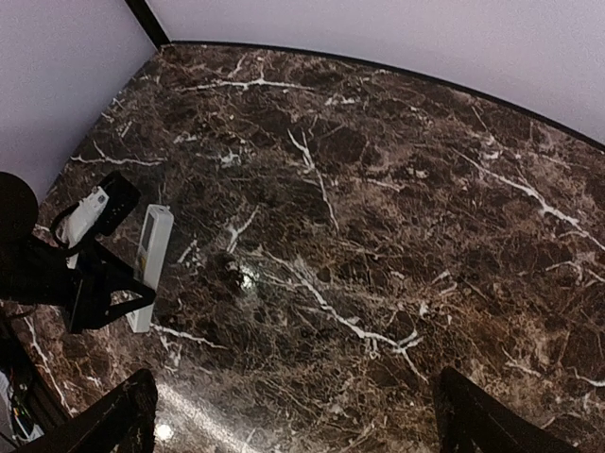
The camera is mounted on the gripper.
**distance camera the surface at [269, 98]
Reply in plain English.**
Seen from the camera, the surface at [269, 98] lies at a depth of 48.4 cm.

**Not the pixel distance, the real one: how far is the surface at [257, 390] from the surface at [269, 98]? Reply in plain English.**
Measured in 3D, the distance from the surface at [257, 390] to the surface at [269, 98] is 41.5 cm.

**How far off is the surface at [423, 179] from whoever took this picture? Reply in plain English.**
The surface at [423, 179] sits 37.2 cm from the camera.

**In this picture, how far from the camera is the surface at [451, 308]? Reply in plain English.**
The range from the camera to the surface at [451, 308] is 30.7 cm.

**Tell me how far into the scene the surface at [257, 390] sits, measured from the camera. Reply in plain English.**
From where the picture was taken, the surface at [257, 390] is about 31.9 cm away.

